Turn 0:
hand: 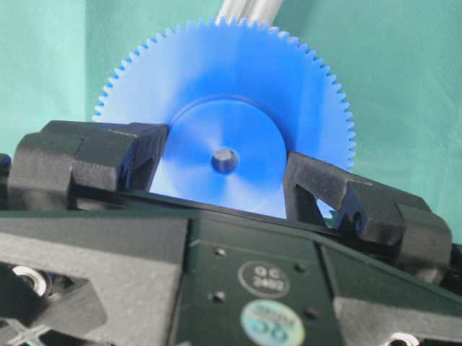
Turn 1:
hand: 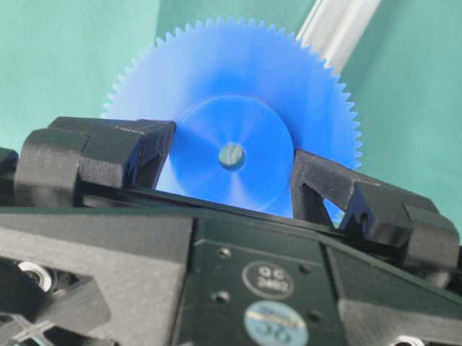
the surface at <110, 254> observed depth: 9.0 cm
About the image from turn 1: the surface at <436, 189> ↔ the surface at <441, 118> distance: 4.1 cm
